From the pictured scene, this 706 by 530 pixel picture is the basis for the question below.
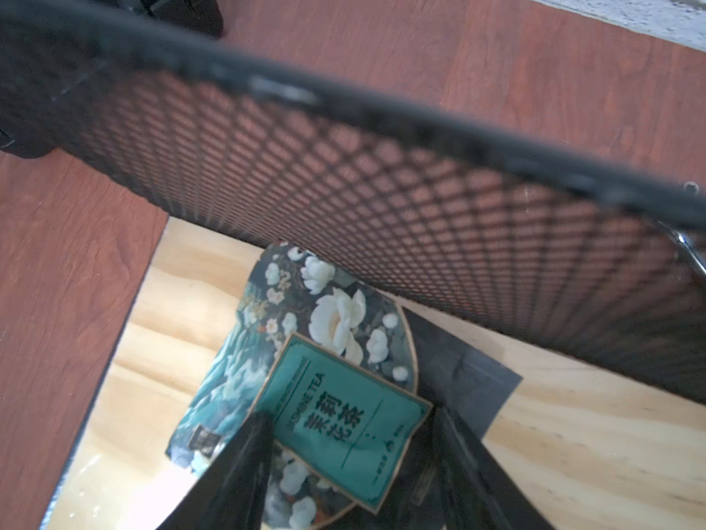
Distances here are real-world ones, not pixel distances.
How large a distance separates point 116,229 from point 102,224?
1.4 cm

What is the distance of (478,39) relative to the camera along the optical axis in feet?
0.998

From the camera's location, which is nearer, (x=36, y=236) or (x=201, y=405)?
(x=201, y=405)

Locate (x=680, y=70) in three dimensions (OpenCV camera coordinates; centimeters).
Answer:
(33.2, -18.3, 29.2)

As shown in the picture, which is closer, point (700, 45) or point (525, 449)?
point (525, 449)

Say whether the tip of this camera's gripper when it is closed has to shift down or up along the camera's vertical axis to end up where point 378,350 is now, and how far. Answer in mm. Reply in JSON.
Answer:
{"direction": "up", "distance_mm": 26}

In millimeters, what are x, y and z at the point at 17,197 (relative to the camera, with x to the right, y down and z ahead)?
(-314, -59, 283)

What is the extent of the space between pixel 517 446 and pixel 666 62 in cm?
41.3

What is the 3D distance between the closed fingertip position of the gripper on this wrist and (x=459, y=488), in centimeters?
3.3

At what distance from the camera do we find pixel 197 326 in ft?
0.345

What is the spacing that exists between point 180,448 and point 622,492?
13.9cm

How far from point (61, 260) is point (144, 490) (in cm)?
27.5

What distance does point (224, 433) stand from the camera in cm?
9.0

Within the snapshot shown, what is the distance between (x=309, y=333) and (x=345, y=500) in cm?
4.3

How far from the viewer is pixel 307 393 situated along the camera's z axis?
0.279 ft

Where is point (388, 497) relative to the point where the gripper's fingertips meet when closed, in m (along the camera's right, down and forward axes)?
(0.007, 0.011, -0.012)

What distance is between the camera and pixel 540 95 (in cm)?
29.5

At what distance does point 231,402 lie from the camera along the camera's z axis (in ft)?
0.299

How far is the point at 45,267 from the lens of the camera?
0.902 feet

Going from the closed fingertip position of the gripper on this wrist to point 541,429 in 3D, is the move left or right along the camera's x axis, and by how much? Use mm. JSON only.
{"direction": "right", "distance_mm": 58}

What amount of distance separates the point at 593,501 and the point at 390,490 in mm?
66

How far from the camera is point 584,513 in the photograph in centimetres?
9.2

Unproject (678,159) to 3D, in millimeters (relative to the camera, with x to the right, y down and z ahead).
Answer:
(318, -96, 282)

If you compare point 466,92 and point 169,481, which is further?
point 466,92

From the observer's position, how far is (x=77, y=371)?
26.5cm
